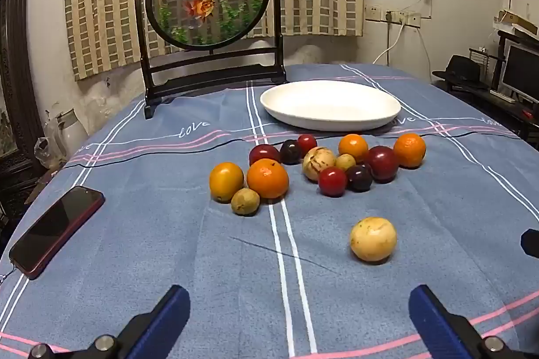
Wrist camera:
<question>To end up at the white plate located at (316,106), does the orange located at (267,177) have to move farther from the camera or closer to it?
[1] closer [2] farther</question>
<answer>2</answer>
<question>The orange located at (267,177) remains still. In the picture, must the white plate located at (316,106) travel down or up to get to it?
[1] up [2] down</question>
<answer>2</answer>
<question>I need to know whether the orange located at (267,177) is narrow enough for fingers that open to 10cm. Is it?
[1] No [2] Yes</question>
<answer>2</answer>
